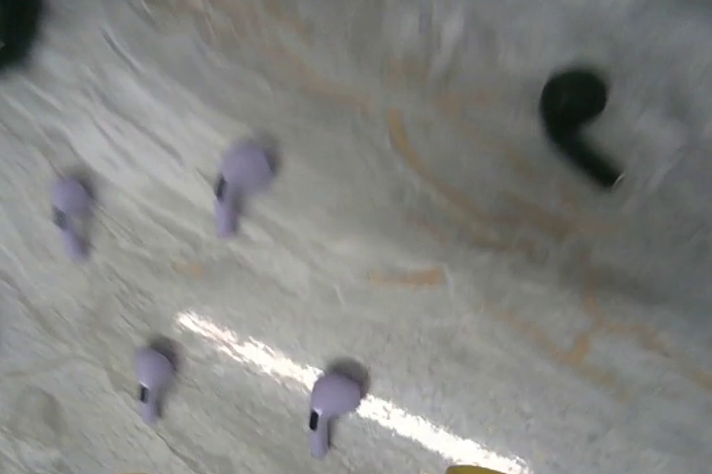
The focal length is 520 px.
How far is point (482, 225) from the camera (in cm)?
15.0
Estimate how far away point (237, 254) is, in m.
0.182
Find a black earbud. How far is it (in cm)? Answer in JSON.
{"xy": [577, 113], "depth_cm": 13.0}
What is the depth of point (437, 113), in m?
0.149
